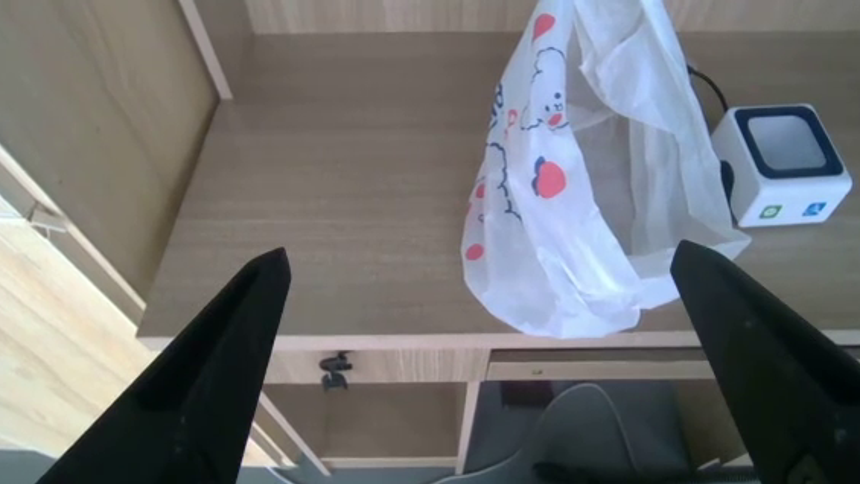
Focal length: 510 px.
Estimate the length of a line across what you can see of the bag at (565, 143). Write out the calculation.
Physical size ~ 26.0 cm
Opposite edges: (525, 30), (630, 325)
Size in pixels = sqrt((630 - 525)**2 + (325 - 30)**2) = 313 px
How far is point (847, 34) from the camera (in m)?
0.722
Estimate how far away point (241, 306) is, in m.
0.100
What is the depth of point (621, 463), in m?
1.081
